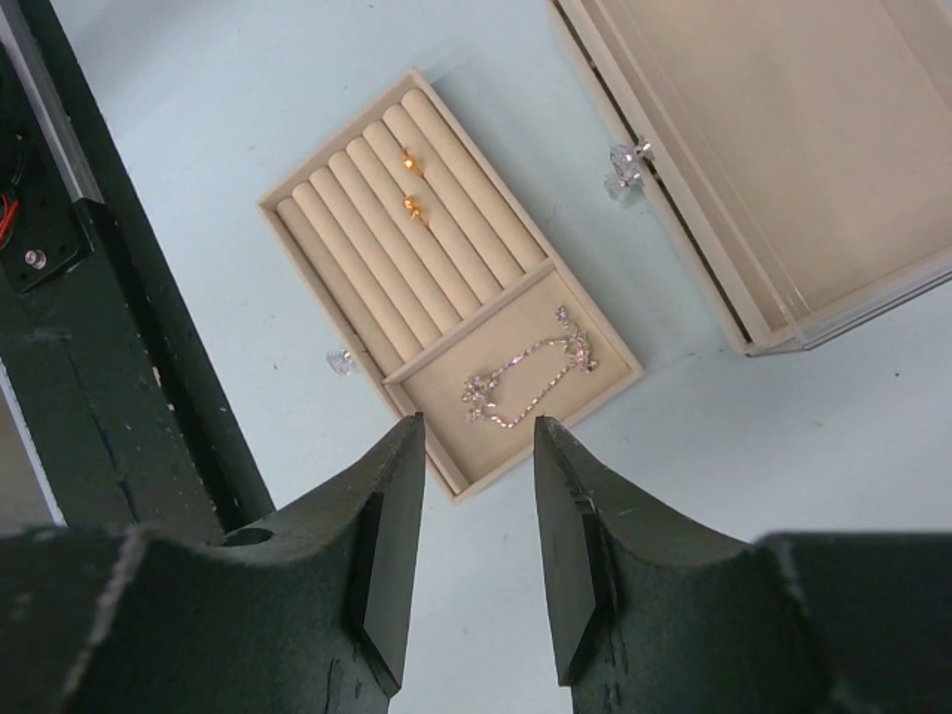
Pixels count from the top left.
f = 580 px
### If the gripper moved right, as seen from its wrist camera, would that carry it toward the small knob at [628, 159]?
yes

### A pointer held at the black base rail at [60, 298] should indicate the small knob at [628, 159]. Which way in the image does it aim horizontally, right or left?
right

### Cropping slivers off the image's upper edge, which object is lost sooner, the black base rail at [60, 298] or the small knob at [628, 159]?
the small knob

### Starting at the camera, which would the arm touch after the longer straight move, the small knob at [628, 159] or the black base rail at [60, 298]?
the black base rail

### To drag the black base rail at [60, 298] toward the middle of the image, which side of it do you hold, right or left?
right

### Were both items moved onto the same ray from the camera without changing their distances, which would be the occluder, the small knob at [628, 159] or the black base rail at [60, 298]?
the small knob

